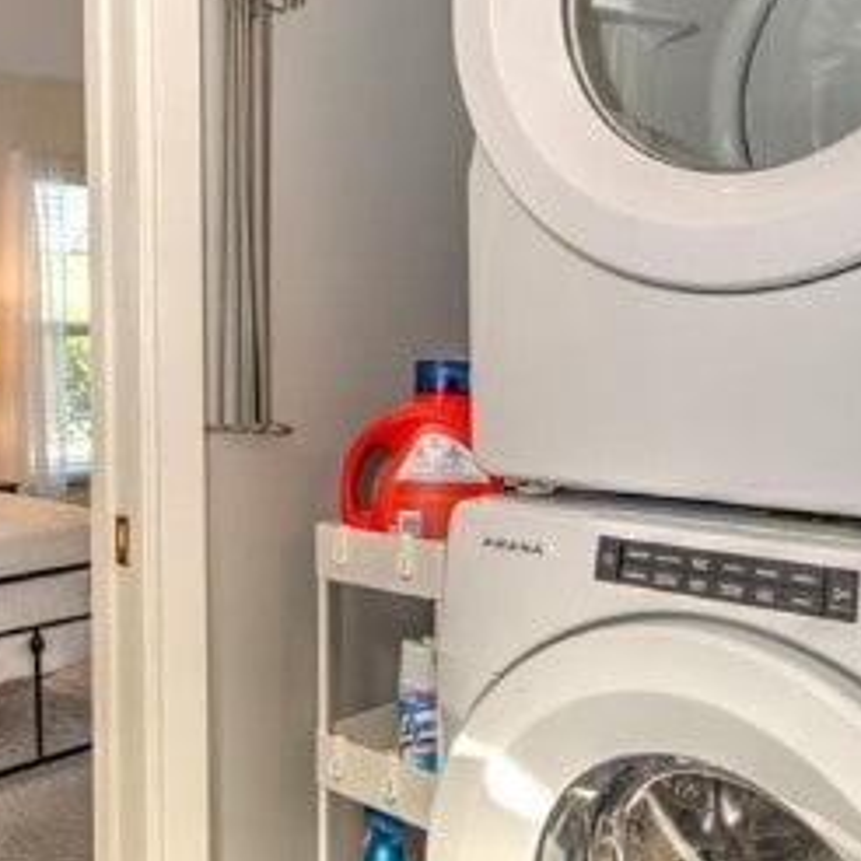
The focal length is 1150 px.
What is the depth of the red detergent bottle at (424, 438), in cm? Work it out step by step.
Endpoints: (423, 359), (423, 540)
Real size ≈ 22.5 cm
Apparent size = 540 - 359 = 181 px
Depth = focal length × real size / apparent size = 1150 × 22.5 / 181 = 143.0 cm
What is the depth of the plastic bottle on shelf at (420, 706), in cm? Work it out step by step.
Endpoints: (420, 637), (419, 772)
Real size ≈ 16.2 cm
Apparent size = √((420 - 419)² + (772 - 637)²) = 135 px
Depth = focal length × real size / apparent size = 1150 × 16.2 / 135 = 138.0 cm
